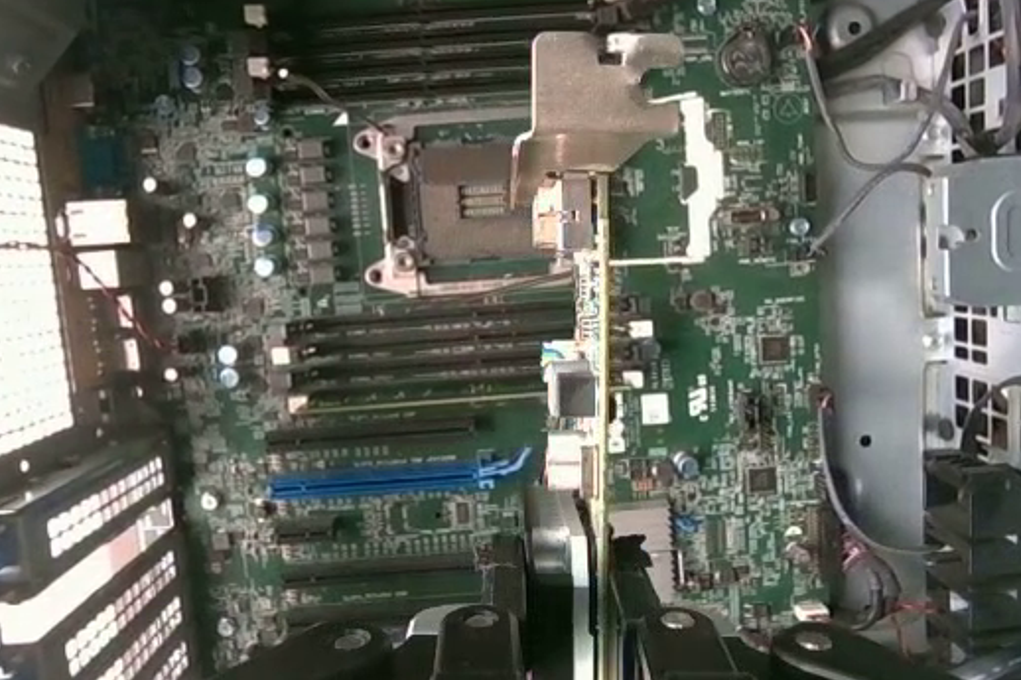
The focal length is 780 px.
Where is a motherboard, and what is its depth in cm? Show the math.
Location: (403, 340)
Edge pixels: (119, 338), (815, 288)
Size in the image = √((815 - 119)² + (338 - 288)²) = 698 px
Actual size ≈ 29.4 cm
Distance = focal length × actual size / size in the image = 780 × 29.4 / 698 = 32.9 cm
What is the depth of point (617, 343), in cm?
33.0
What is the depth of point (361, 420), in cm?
33.6
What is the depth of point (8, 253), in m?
0.267
